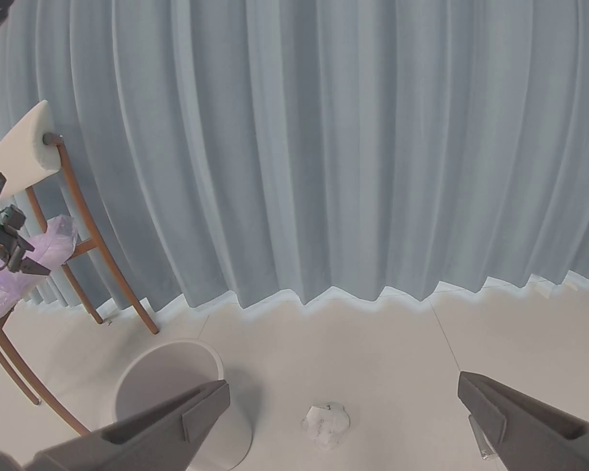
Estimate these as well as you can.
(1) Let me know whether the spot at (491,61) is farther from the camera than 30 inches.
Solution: No
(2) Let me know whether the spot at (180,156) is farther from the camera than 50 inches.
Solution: No
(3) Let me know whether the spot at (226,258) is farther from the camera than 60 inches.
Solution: No
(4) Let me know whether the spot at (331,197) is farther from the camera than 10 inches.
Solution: Yes
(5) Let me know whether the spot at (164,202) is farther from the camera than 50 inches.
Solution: No
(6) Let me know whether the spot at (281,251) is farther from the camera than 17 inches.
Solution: Yes
